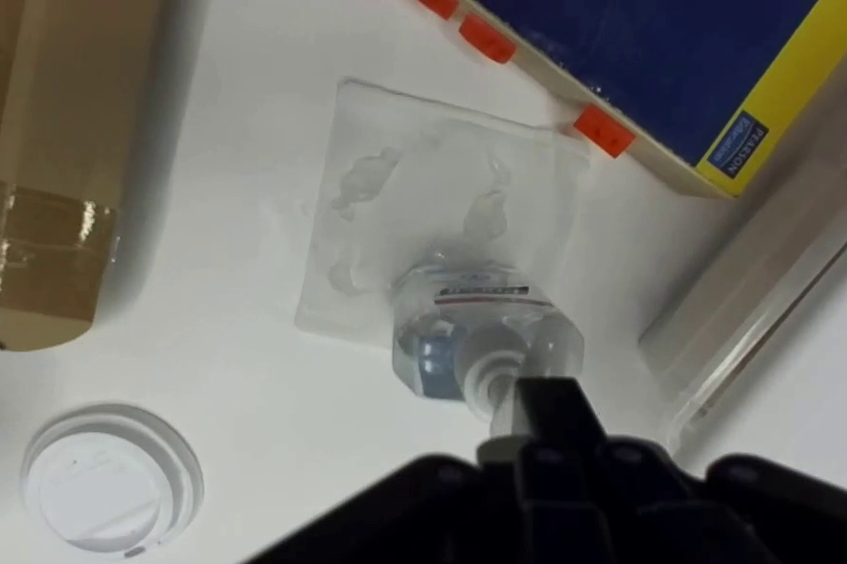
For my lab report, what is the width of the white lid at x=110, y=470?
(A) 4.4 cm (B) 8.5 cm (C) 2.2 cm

(B) 8.5 cm

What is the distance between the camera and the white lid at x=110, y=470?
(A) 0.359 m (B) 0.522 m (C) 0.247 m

(A) 0.359 m

